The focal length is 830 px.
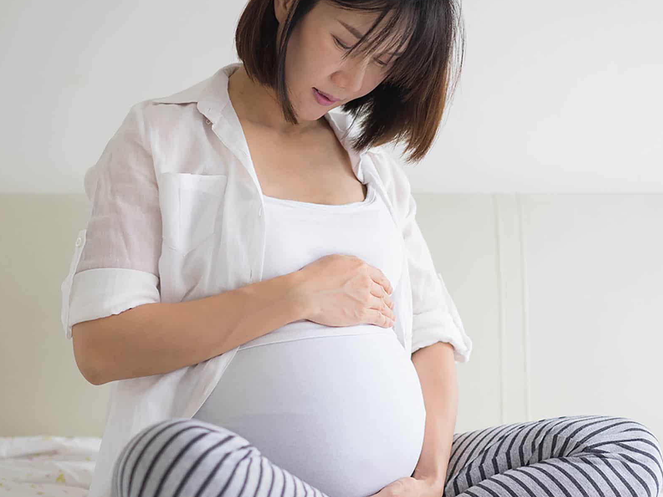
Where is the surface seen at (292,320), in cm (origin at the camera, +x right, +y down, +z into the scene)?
(-4, 8, 88)

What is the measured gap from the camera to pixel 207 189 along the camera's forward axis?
0.93m

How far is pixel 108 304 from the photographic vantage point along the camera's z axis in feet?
2.76

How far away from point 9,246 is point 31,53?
413 mm

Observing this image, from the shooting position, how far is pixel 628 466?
87 cm

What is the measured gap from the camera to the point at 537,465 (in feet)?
3.00

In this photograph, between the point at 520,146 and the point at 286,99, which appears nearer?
the point at 286,99

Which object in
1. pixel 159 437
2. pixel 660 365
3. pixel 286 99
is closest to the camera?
pixel 159 437

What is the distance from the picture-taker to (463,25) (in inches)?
42.2

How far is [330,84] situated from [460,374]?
767 millimetres

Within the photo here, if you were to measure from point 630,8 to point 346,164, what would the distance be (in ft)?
3.04

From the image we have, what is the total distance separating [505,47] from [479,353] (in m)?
0.64

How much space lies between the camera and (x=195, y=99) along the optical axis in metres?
1.00

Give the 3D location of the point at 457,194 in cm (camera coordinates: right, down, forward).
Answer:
(25, -11, 163)

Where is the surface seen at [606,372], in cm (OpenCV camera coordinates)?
(51, 23, 153)

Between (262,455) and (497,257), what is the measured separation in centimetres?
93

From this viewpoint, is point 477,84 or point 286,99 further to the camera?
point 477,84

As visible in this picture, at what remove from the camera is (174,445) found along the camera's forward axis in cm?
66

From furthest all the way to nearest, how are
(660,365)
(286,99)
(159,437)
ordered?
(660,365), (286,99), (159,437)

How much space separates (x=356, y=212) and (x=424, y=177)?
0.72 meters

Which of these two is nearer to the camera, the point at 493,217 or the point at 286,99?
the point at 286,99

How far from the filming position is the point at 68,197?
1.60m

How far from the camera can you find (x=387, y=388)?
2.97 feet
